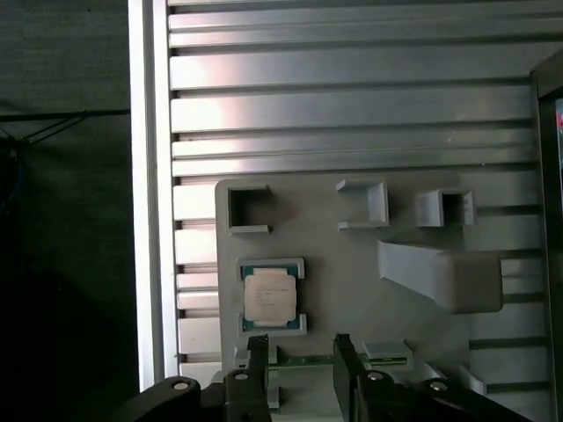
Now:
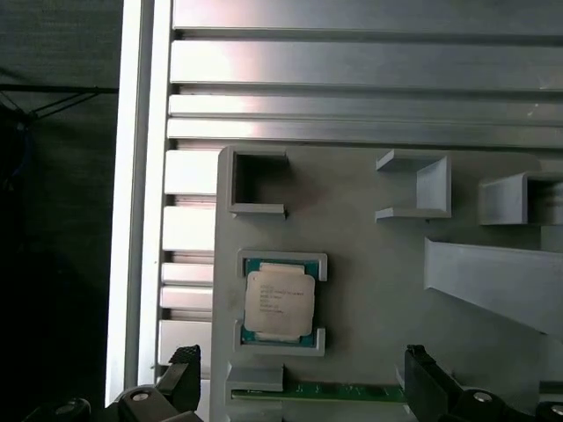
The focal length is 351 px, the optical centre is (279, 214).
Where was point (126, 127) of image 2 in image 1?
[140, 169]
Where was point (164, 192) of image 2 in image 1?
[174, 219]
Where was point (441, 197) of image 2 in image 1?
[381, 211]
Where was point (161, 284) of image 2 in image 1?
[177, 291]
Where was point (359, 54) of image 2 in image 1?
[318, 102]
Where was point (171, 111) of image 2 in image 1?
[174, 154]
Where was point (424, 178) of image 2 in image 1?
[372, 196]
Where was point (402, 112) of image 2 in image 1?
[354, 144]
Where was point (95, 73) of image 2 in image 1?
[81, 96]
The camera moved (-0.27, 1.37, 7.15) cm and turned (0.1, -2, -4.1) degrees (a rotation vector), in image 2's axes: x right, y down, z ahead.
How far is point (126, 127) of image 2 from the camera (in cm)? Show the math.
Same point in image 1: (140, 169)
Lens distortion: small
Without the rotation = (140, 169) rotated by (-0.1, 2, 4.1) degrees = (157, 161)
Parallax in y = 161 - 127 = 34 px
Pixels from centre = 161 - 214 = -53 px
Depth = (focal length * move down - pixels from centre * move ahead) / parallax = (351 * 1.37 - (-53) * 7.15) / 34 = (480.87 - (-378.95)) / 34 = 859.82 / 34 = 25.3 cm
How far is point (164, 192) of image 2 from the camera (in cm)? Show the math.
Same point in image 1: (174, 219)
Lens distortion: small
Without the rotation = (174, 219) rotated by (-0.1, 2, 4.1) degrees = (187, 213)
Parallax in x = 187 - 164 = 23 px
Pixels from centre = 187 - 279 = -92 px
Depth = (focal length * move right - pixels from centre * move ahead) / parallax = (351 * (-0.27) - (-92) * 7.15) / 23 = (-94.77 - (-657.8)) / 23 = 563.03 / 23 = 24.5 cm
